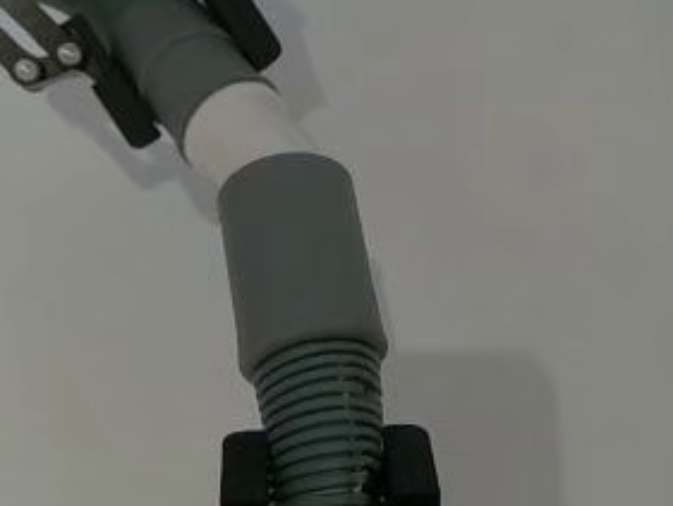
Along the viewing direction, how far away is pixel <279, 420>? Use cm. 16.3 cm
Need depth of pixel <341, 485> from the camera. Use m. 0.156 m
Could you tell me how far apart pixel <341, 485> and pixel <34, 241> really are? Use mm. 159 mm
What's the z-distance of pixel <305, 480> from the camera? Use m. 0.157 m
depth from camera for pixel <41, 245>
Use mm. 278 mm
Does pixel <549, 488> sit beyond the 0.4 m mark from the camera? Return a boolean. False
